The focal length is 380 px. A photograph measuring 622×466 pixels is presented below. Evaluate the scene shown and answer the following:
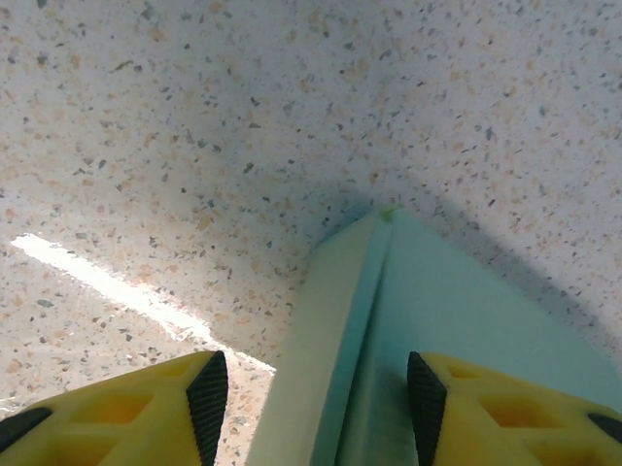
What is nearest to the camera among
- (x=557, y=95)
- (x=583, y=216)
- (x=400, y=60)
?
(x=400, y=60)

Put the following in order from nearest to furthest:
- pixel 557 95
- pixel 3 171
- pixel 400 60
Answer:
pixel 3 171 → pixel 400 60 → pixel 557 95

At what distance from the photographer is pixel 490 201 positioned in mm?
161

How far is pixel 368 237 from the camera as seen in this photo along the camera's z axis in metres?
0.126

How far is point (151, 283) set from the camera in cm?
13.4

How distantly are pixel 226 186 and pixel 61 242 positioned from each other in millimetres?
56

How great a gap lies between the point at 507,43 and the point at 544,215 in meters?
0.077

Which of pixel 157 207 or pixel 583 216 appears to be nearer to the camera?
pixel 157 207

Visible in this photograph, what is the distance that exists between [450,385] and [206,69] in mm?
111

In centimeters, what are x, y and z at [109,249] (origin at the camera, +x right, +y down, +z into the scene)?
(-6.8, 0.6, 12.7)

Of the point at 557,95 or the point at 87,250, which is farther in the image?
the point at 557,95

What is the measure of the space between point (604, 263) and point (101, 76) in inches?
9.21

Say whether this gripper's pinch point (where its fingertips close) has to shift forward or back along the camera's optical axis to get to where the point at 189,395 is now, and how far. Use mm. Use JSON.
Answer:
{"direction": "back", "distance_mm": 25}

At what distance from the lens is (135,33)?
111mm

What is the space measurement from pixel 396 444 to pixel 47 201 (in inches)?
4.88

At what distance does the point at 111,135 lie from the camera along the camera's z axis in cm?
11.7

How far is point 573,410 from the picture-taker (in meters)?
0.062

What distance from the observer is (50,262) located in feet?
0.404

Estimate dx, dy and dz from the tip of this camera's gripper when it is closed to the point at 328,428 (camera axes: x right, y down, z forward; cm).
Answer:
(0.3, 1.5, 0.1)

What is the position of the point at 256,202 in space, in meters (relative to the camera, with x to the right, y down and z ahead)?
(-0.020, -0.011, 0.135)

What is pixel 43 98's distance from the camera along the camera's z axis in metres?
0.110

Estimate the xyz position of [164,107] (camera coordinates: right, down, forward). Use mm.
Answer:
(-46, -40, 119)

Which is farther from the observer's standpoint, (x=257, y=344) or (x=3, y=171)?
(x=257, y=344)

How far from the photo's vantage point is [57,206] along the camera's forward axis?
0.119 metres

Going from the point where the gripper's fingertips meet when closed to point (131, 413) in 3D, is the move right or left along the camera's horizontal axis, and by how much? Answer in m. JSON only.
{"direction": "left", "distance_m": 0.035}

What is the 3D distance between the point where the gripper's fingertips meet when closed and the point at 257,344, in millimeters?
64
